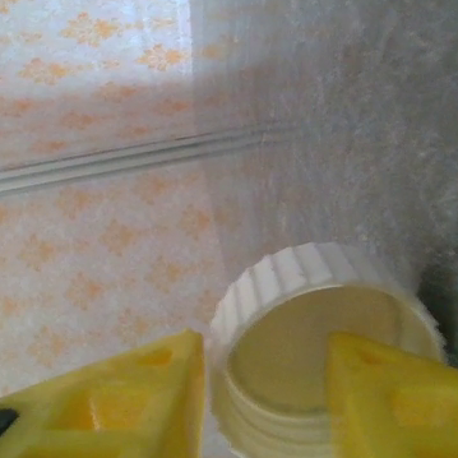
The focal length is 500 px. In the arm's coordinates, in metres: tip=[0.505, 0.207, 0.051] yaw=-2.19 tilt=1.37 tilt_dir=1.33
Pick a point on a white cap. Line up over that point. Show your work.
White cap: at (324, 280)
Where the gripper would land: (267, 355)
Gap right in the image ≈ -0.004 m
Gap up in the image ≈ 0.018 m
Image right, in the arm's axes = (cos(yaw), sin(yaw)) = (cos(-2.19), sin(-2.19)) = (-0.580, -0.814)
Image up, in the arm's axes = (-sin(yaw), cos(yaw)) = (0.814, -0.580)
Move = gap right × image right + gap up × image up = -0.004 × (-0.580, -0.814) + 0.018 × (0.814, -0.580) = (0.017, -0.007) m
Target = tip + move = (0.505, 0.207) + (0.017, -0.007) = (0.522, 0.200) m
Distance to move = √(0.017² + (-0.007)²) = 0.018 m
Already lined up (within 0.02 m)? 0.018 < 0.02, so yes
